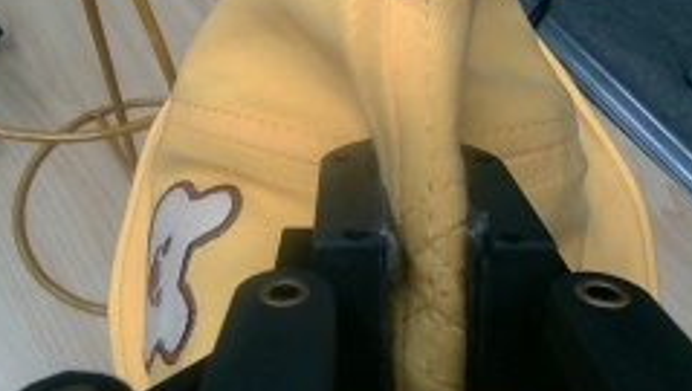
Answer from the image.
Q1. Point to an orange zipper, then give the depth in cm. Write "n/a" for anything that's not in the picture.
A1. n/a

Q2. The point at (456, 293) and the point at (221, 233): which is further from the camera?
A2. the point at (221, 233)

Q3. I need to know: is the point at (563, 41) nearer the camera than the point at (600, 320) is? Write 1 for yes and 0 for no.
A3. 0

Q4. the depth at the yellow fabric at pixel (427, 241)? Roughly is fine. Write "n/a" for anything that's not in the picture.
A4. ~8 cm

